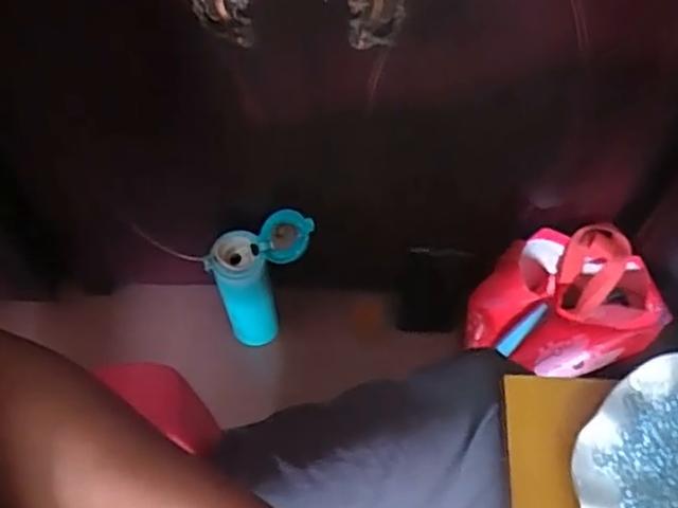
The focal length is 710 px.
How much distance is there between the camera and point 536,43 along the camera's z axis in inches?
22.19

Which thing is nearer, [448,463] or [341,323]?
[448,463]

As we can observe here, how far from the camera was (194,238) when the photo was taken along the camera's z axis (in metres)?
0.862

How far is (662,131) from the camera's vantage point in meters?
0.646

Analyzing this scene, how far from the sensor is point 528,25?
54.4 cm

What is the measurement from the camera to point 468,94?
620mm

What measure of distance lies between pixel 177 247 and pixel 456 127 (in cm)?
38.6

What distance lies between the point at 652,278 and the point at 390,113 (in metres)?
0.358

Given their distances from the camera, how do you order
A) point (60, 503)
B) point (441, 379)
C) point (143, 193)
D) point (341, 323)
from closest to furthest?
point (60, 503)
point (441, 379)
point (143, 193)
point (341, 323)

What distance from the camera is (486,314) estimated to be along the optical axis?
0.830 metres

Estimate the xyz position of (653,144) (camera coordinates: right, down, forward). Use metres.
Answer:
(0.293, -0.102, 0.659)

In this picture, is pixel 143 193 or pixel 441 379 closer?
pixel 441 379

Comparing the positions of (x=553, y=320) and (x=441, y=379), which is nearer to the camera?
(x=441, y=379)

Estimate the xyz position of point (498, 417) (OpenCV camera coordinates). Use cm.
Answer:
(9.7, 10.0, 43.1)

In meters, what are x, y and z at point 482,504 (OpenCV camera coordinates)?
(0.084, 0.146, 0.413)

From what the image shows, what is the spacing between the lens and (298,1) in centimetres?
53.0

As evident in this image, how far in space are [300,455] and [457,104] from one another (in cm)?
34.7

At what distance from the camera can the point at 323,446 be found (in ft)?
1.456

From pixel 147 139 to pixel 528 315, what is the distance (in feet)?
1.679

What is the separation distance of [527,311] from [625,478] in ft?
1.761

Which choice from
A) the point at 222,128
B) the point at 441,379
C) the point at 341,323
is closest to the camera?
the point at 441,379

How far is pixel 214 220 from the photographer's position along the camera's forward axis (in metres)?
0.843

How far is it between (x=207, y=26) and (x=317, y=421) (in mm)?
305
